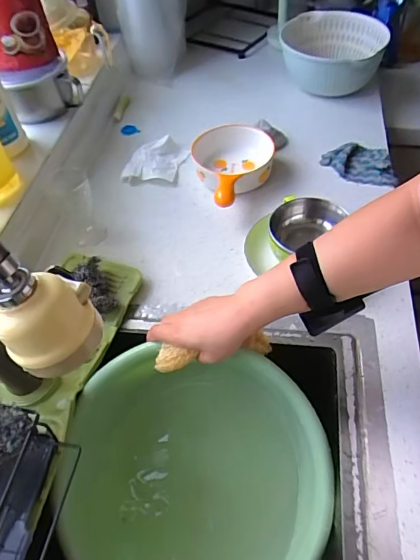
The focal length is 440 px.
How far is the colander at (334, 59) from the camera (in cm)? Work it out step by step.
Edge pixels: (279, 37), (390, 37)
Actual size ≈ 24.9 cm
Size in the image = 390 - 279 = 111 px
Depth = focal length * actual size / size in the image = 440 * 24.9 / 111 = 98.7 cm
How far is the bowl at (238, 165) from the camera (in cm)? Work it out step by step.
Edge pixels: (200, 179), (269, 135)
Actual size ≈ 14.5 cm
Size in the image = sqrt((269 - 200)^2 + (179 - 135)^2) = 82 px
Depth = focal length * actual size / size in the image = 440 * 14.5 / 82 = 77.8 cm
